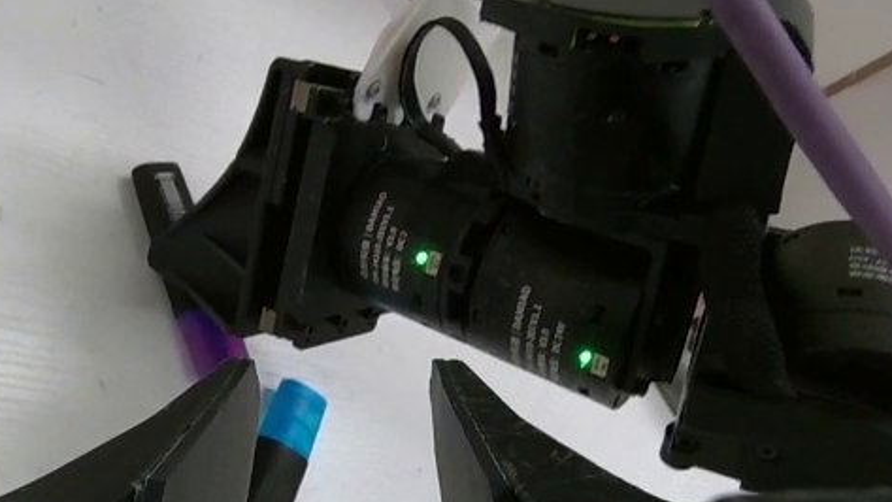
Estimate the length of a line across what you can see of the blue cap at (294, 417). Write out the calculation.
Actual span: about 3.0 cm
Edge pixels: (281, 444), (309, 388)
Apparent span = sqrt((309 - 281)^2 + (444 - 388)^2) = 63 px
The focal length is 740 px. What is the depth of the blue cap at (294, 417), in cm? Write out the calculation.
Distance = focal length * actual span / apparent span = 740 * 3.0 / 63 = 35.2 cm
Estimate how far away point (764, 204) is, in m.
0.182
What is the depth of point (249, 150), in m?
0.269
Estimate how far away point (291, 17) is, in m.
0.461
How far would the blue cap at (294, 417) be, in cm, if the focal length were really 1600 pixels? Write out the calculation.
Distance = focal length * actual span / apparent span = 1600 * 3.0 / 63 = 76.2 cm
